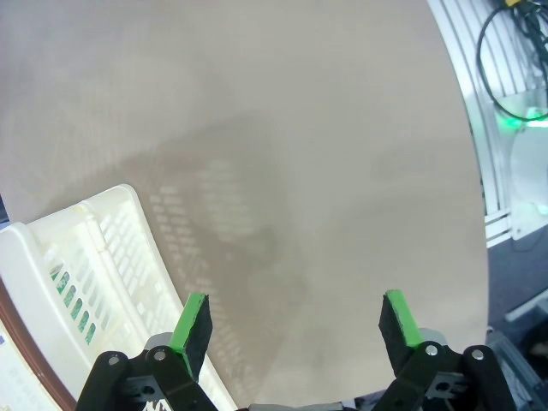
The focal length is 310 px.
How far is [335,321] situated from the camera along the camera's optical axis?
1.099 ft

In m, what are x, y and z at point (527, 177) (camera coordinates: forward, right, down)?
(0.396, 0.430, -0.056)

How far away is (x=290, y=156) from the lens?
29.3 centimetres

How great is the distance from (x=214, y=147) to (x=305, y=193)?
99mm

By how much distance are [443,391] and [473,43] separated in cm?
49.6

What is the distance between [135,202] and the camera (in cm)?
30.4

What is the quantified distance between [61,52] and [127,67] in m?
0.107

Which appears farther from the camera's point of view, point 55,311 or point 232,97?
point 232,97

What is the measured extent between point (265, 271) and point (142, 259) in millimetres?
129

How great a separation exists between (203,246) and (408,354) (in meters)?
0.258

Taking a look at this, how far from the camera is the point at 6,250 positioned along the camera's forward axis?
13.4 cm

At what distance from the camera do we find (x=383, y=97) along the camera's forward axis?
27.3cm

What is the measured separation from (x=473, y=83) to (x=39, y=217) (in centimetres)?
65.0

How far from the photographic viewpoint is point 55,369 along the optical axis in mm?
139

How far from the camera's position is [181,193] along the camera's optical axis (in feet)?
1.012

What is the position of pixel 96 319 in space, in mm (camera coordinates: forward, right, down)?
(201, -135, 83)

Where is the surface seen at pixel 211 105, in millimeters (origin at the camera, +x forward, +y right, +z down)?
(285, -59, -102)

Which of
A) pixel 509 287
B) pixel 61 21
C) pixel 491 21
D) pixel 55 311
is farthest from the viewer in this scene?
pixel 509 287

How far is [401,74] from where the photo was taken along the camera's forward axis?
10.45 inches

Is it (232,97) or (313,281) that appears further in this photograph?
(313,281)

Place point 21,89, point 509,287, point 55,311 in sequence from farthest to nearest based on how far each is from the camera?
point 509,287 > point 21,89 > point 55,311

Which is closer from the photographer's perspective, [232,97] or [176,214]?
[232,97]

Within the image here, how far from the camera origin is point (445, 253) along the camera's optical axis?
308 millimetres
